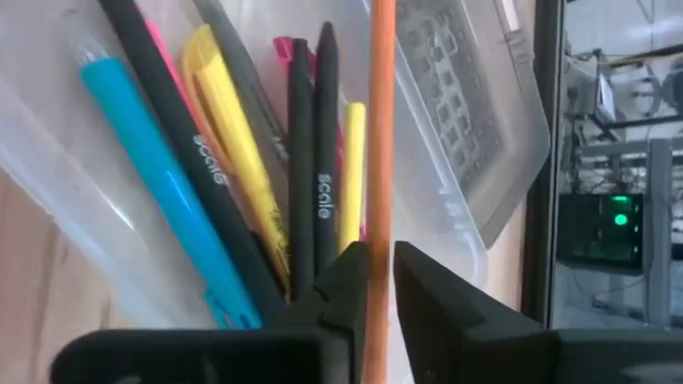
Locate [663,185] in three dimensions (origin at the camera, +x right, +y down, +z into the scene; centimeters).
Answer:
(192.9, -3.6, 209.4)

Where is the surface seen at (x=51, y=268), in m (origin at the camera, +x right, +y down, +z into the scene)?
(-0.091, 0.024, 0.112)

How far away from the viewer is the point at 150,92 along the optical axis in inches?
4.57

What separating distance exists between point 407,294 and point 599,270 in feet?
8.788

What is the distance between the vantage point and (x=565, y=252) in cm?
228.9

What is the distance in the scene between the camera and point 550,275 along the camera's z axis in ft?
1.007

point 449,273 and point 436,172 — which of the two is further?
point 436,172

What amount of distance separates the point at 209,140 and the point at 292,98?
36mm

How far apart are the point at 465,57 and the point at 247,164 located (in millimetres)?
181

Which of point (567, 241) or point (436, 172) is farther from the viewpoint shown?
point (567, 241)

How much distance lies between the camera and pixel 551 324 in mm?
300

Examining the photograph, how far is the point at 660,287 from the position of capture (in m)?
2.118

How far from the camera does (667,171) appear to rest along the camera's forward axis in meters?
2.104

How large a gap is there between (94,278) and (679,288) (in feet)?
10.493

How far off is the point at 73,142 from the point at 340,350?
0.115 m

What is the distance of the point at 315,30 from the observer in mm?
165

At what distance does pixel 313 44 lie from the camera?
16.5cm

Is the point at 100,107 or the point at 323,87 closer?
the point at 100,107

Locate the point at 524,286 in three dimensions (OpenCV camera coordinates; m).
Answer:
(0.160, 0.082, 0.308)

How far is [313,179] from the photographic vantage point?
14.7 cm

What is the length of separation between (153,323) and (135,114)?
0.244 ft

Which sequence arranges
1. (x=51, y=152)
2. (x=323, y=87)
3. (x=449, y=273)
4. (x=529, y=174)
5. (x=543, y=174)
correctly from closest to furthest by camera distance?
1. (x=449, y=273)
2. (x=51, y=152)
3. (x=323, y=87)
4. (x=529, y=174)
5. (x=543, y=174)

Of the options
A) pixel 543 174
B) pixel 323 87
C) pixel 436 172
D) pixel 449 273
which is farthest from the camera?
pixel 543 174
